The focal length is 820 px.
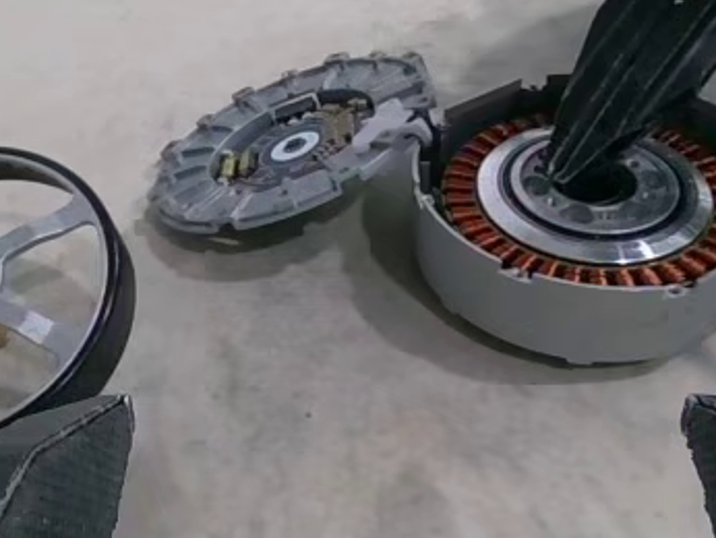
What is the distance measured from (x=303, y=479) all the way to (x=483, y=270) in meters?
0.062

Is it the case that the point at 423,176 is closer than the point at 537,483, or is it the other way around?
the point at 537,483

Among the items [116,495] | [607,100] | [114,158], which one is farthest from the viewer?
[114,158]

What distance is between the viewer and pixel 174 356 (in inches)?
7.92

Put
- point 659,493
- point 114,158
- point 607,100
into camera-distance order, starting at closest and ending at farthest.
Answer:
1. point 659,493
2. point 607,100
3. point 114,158

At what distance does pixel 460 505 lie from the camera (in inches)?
6.62

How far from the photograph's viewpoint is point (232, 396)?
0.192 meters

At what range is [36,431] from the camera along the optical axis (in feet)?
0.273

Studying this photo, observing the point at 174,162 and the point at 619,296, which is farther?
the point at 174,162

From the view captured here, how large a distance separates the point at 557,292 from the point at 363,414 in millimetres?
51

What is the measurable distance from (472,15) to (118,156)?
146 mm

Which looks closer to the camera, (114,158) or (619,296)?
(619,296)

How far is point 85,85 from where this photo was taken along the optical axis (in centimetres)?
29.8

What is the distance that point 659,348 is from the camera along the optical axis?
0.190 meters

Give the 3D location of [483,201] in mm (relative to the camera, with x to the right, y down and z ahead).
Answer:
(31, -16, 206)

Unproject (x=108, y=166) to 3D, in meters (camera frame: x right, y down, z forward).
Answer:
(-0.078, -0.032, 0.261)

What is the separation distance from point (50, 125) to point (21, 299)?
0.260 ft

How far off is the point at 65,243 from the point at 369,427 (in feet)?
0.366

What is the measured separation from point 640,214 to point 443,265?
4.8 centimetres

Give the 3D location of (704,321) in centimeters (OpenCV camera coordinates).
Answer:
(8.0, 1.2, 18.9)

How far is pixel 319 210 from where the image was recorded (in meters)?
0.241

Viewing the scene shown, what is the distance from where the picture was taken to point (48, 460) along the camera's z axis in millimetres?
77

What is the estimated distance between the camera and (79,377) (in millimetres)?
178
